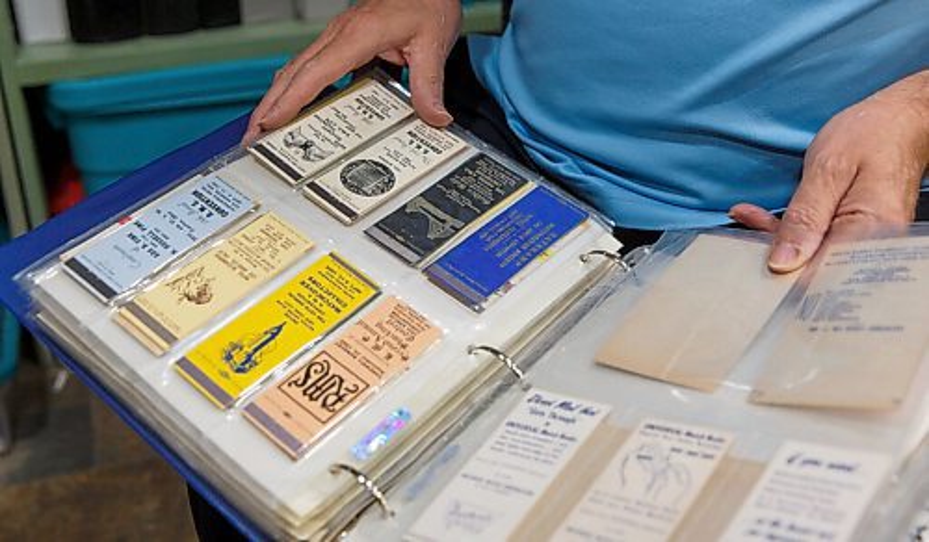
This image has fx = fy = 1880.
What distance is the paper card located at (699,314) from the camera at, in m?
0.955 metres

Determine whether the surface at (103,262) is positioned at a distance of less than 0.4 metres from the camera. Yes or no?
no

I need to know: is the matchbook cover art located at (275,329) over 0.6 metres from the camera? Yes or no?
yes

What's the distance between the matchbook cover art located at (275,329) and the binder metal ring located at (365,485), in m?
0.102 metres

